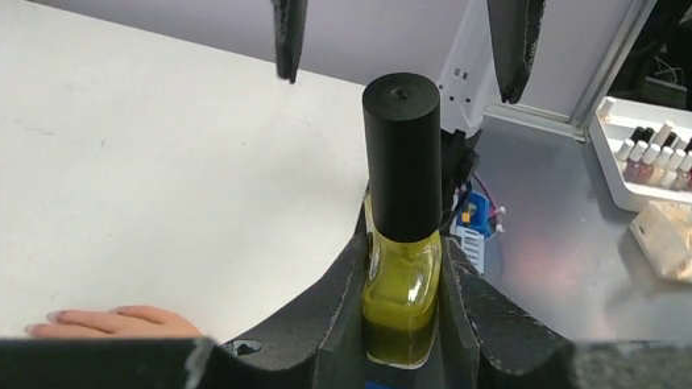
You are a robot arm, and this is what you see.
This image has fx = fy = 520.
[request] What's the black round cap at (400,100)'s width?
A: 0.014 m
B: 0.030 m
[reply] A
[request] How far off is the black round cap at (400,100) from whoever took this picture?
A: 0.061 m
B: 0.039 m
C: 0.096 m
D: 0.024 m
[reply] C
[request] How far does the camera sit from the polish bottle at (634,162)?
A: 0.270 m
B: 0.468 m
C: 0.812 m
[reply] C
